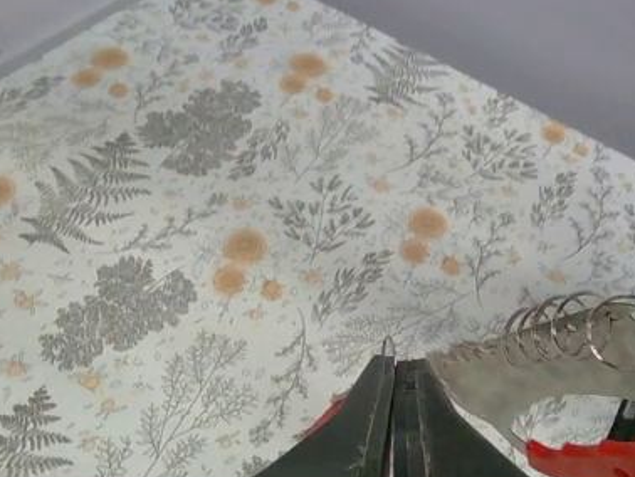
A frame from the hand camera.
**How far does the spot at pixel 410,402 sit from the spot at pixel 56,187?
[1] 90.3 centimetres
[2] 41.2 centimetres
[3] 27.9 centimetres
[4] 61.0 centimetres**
4

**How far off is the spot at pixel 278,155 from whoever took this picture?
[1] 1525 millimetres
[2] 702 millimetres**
2

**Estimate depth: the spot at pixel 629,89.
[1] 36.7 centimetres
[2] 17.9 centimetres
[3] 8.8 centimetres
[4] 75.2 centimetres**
4

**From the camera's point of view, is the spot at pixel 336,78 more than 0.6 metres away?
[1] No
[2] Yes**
2

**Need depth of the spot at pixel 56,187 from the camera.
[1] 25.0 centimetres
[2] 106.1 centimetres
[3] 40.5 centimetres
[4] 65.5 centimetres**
4

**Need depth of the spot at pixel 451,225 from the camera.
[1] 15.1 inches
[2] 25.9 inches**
2

